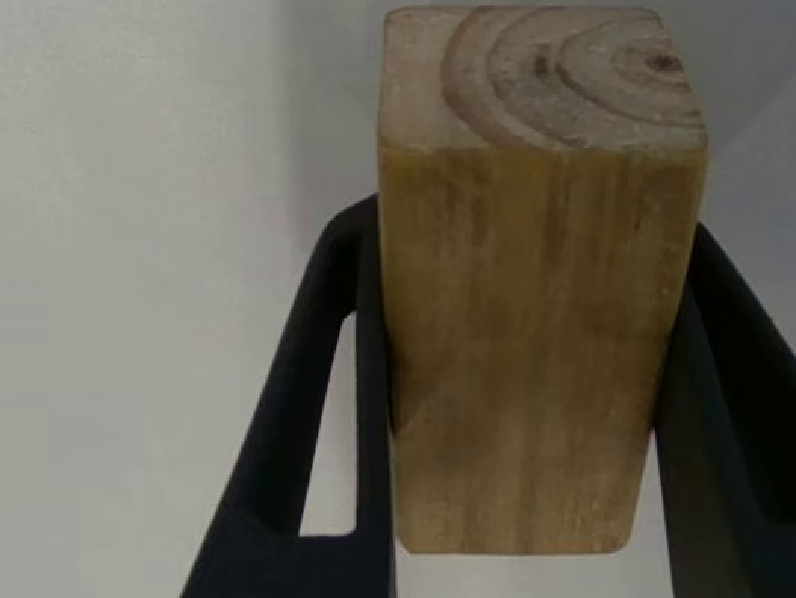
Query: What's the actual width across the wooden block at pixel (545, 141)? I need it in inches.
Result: Approximately 1.1 inches
